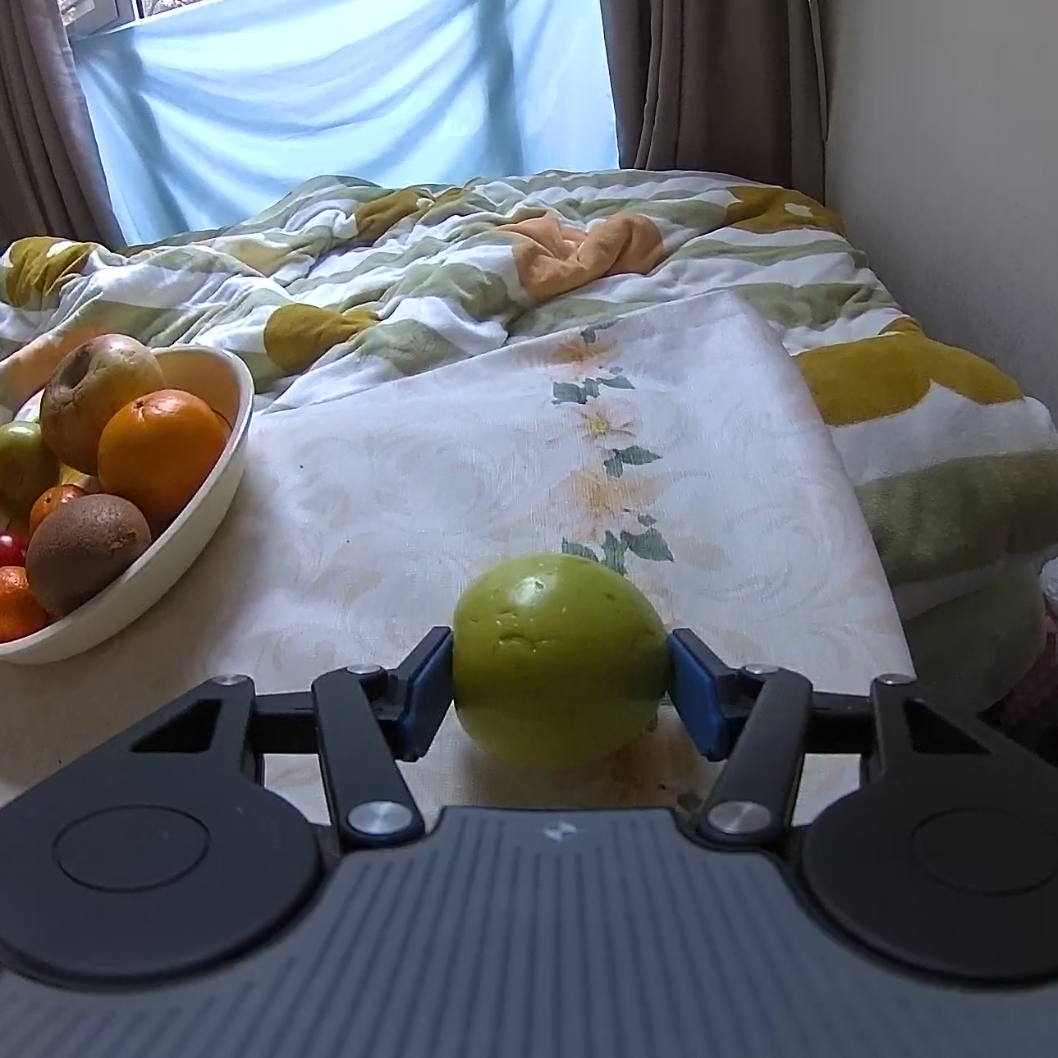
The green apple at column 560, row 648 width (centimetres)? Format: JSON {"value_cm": 4.5}
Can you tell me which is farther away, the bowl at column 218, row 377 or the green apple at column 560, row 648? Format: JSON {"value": "bowl"}
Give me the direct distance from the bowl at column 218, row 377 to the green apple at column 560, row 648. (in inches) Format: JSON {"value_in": 9.3}
